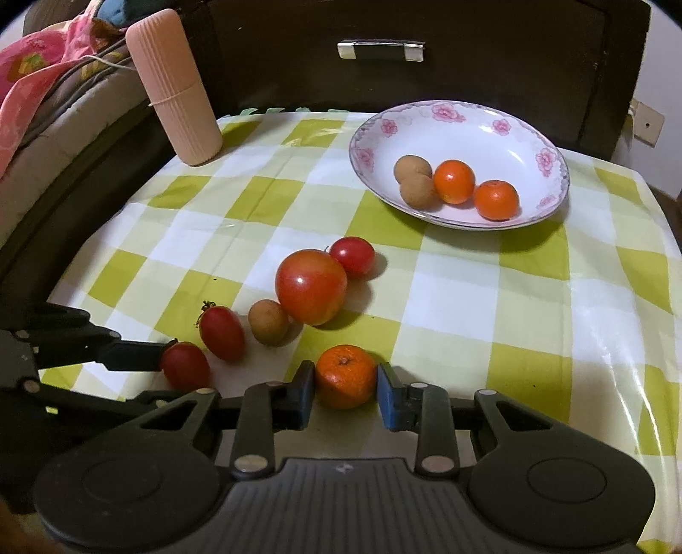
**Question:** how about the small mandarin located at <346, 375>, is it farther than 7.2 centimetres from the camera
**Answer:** Yes.

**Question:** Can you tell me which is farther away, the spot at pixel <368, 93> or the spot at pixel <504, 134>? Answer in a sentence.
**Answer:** The spot at pixel <368, 93> is further away.

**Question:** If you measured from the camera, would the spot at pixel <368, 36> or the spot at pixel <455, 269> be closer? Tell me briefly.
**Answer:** The spot at pixel <455, 269>, I think.

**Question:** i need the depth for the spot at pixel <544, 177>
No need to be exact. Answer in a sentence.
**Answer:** It's 21 centimetres away.

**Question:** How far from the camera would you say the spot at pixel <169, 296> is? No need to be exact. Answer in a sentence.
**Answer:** The camera is 22 centimetres from the spot at pixel <169, 296>.

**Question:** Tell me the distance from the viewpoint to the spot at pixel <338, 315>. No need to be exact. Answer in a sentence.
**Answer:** The spot at pixel <338, 315> sits about 19 centimetres away.

